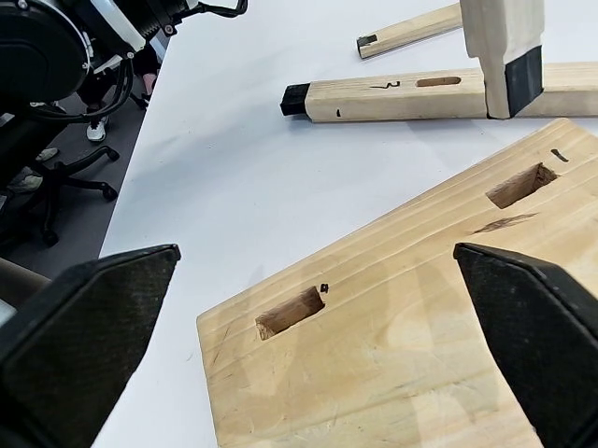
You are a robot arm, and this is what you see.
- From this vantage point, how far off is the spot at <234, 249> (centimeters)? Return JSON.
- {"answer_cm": 21.5}
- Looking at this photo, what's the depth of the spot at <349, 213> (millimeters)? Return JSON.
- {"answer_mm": 203}
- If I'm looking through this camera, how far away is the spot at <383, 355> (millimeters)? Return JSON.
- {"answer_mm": 123}
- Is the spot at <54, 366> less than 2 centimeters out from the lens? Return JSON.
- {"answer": false}
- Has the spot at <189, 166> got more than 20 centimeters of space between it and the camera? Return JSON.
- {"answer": true}
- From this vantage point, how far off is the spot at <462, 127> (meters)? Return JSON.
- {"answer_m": 0.213}
